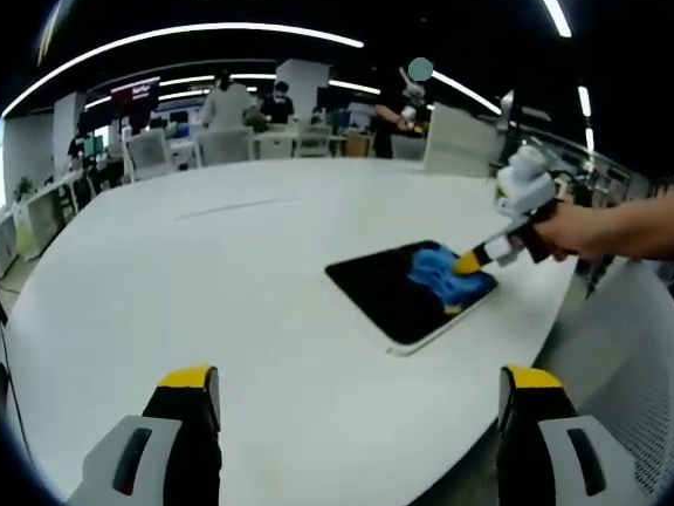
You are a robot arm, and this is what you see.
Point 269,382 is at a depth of 18.2 cm.
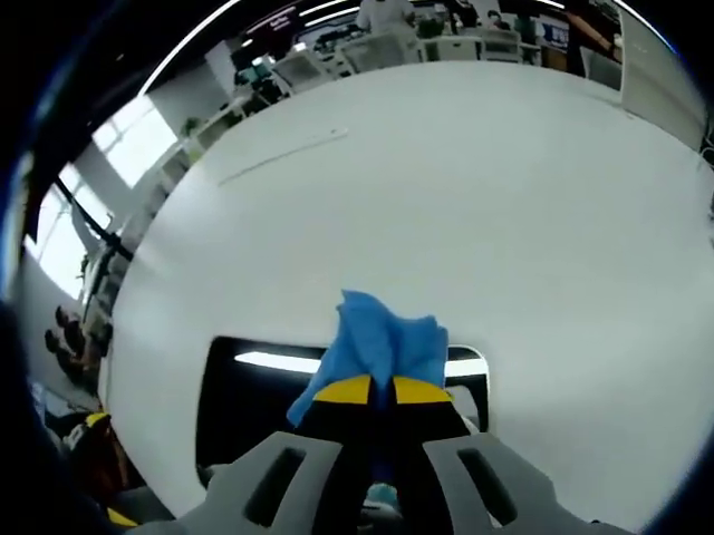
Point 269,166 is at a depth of 33.9 cm.
